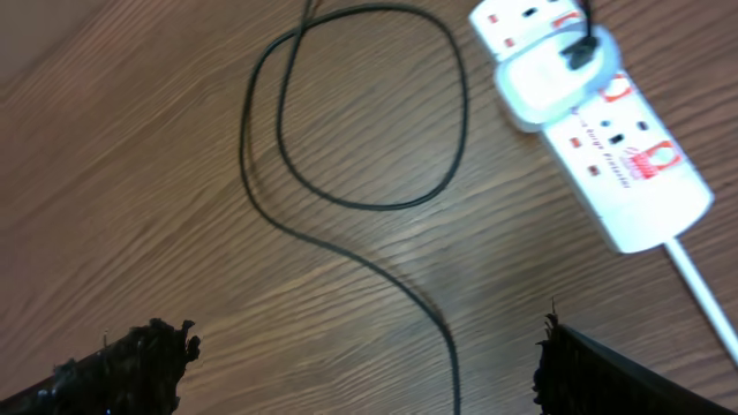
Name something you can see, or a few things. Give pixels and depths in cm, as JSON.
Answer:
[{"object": "socket", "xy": [629, 156], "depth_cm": 24.3}, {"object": "white adapter block", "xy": [554, 74], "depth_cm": 22.8}]

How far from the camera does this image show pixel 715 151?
25.1 cm

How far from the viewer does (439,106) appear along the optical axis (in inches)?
12.07

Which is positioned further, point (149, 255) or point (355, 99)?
point (149, 255)

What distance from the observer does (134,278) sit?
387 mm

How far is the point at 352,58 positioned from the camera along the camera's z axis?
0.331m

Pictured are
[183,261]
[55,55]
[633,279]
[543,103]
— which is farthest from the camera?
[55,55]

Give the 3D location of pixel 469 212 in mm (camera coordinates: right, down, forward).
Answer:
(82, 5, 296)

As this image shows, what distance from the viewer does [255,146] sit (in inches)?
13.94

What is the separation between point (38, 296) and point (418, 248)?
0.439 meters

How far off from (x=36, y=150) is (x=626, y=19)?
1.997ft

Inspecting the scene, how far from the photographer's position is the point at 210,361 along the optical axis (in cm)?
35.6

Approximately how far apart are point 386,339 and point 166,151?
28.8 centimetres

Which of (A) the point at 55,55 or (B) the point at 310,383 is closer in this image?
(B) the point at 310,383

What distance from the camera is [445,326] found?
0.296m

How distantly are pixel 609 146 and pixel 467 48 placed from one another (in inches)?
5.16

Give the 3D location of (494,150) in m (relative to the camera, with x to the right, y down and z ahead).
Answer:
(0.100, -0.043, 0.293)

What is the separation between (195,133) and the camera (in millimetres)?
374
